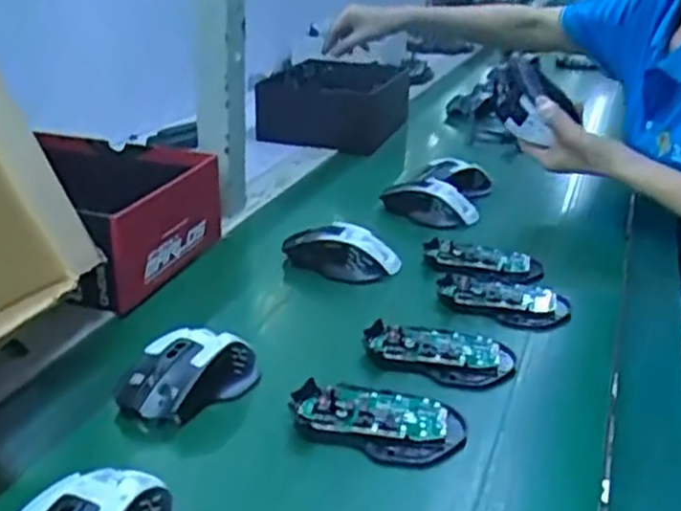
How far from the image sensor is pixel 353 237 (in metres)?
0.73

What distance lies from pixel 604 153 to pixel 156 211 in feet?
1.59

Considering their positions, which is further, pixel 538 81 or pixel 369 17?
pixel 369 17

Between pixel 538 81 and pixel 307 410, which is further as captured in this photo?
pixel 538 81

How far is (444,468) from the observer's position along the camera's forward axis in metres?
0.49

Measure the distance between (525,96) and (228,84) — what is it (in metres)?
0.34

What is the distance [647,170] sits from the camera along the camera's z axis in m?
0.85

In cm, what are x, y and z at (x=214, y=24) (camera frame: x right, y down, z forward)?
(-12.4, -22.7, 75.3)

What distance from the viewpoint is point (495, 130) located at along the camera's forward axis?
3.823 feet

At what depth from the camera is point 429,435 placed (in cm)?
50.4

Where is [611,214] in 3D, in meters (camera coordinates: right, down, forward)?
(0.360, -0.054, 1.015)

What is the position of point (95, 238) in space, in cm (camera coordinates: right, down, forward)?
(-19.9, -1.4, 61.9)

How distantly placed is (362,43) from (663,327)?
2.566 feet

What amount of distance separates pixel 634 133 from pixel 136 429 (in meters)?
0.73

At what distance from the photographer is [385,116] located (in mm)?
1099

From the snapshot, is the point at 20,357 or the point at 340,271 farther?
the point at 340,271

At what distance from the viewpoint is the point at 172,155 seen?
0.76 metres

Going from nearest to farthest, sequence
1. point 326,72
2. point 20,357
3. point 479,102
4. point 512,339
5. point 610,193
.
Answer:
point 20,357 → point 512,339 → point 610,193 → point 326,72 → point 479,102

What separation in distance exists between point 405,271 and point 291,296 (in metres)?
0.11

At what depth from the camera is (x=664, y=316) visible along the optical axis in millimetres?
663

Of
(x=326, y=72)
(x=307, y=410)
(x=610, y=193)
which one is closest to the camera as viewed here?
(x=307, y=410)

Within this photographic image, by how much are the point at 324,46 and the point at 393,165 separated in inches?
11.72

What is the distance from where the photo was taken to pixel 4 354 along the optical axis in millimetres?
585
